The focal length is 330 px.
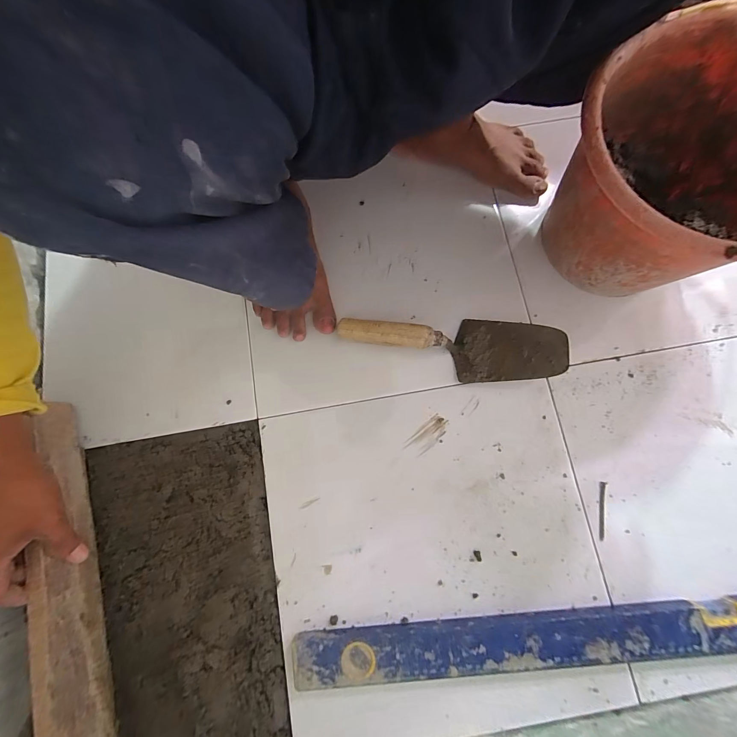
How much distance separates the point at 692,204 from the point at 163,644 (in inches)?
35.11

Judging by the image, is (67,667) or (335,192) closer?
(67,667)

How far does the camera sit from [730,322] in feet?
1.512

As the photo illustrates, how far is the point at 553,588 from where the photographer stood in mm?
406

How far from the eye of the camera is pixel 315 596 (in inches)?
16.05

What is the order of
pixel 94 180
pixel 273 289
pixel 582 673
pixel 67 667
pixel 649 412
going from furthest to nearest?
pixel 649 412
pixel 582 673
pixel 67 667
pixel 273 289
pixel 94 180

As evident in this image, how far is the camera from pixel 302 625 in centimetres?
39.9

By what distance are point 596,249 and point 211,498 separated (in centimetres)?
56.5

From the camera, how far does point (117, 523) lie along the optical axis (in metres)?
0.428

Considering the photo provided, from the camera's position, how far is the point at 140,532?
42.4cm

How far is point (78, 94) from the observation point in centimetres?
9.7

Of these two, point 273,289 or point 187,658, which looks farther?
point 187,658

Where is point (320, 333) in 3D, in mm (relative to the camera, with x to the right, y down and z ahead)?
(-69, -51, 479)

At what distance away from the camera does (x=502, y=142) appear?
0.482 m

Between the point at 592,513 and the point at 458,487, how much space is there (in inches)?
6.75

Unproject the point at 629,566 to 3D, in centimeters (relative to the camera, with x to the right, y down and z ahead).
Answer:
(32.0, 24.3, 40.6)

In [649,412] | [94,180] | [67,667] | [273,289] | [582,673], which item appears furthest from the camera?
[649,412]

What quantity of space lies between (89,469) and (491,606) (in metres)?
0.539

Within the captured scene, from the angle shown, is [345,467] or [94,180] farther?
[345,467]

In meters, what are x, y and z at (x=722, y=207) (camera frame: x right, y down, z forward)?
(0.451, -0.206, 0.422)

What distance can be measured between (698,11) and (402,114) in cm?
34.6

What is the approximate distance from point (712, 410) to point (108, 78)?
0.654m

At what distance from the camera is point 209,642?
15.45 inches
